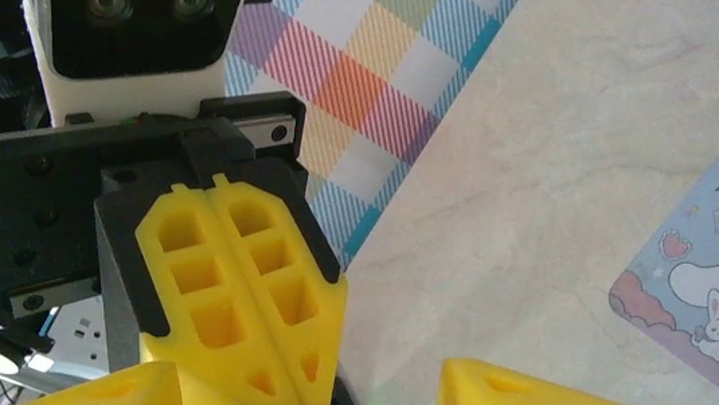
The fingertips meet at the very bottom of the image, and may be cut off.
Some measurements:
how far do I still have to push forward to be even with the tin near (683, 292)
15.9 cm.
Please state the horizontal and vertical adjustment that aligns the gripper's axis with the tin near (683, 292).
Right 20.3 cm, down 10.1 cm.
